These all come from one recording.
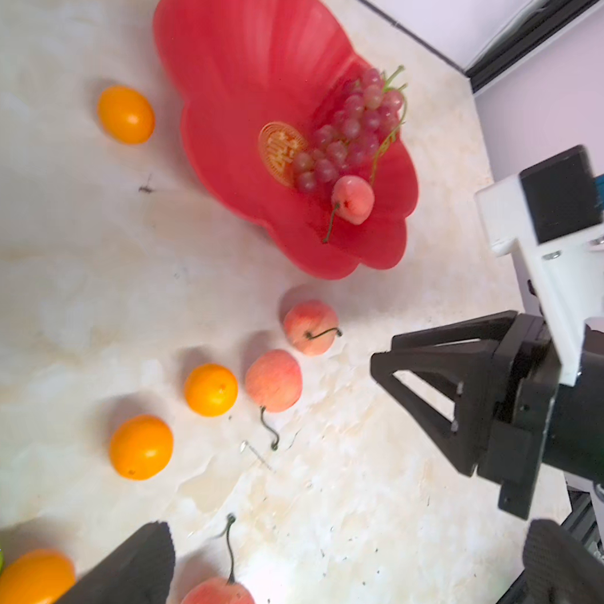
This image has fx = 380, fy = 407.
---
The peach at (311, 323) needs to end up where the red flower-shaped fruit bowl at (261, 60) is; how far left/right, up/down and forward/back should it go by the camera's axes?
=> left 49 millimetres, up 219 millimetres, forward 48 millimetres
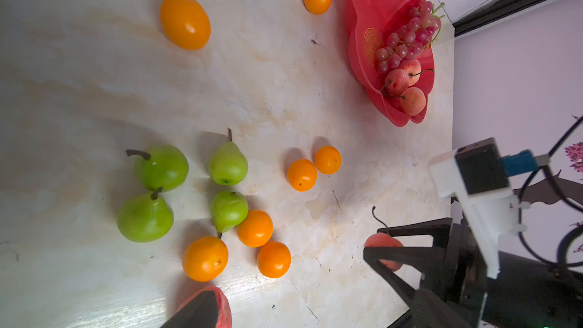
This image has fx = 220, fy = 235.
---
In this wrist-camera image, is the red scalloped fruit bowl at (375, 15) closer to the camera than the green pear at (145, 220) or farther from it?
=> farther
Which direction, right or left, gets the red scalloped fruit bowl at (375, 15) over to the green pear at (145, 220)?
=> left
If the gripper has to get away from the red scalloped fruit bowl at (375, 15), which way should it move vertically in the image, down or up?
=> down
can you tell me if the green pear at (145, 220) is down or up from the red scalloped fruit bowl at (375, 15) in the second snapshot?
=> down
